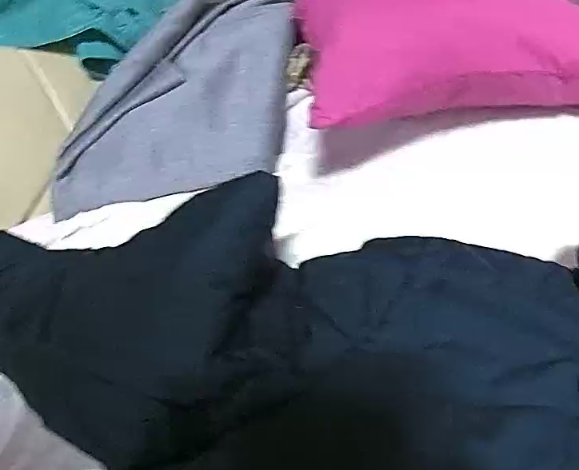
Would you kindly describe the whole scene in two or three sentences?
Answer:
A large piece of dark navy or black fabric, possibly a garment, lies across the foreground on a white, sheet-like surface. Behind it are a grey fabric item on the left and a bright pink cushion or pillow on the right. Some teal fabric and a beige surface are visible in the upper left corner.
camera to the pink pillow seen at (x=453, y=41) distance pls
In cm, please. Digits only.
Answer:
40.8
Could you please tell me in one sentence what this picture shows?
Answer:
It shows dark clothing or fabric spread over a white surface that looks like a bed, with a folded grey fabric item and a bright pink pillow behind it.
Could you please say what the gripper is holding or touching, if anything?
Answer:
No gripper is clearly visible
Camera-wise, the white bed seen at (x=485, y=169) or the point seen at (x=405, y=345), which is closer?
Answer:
point seen at (x=405, y=345)
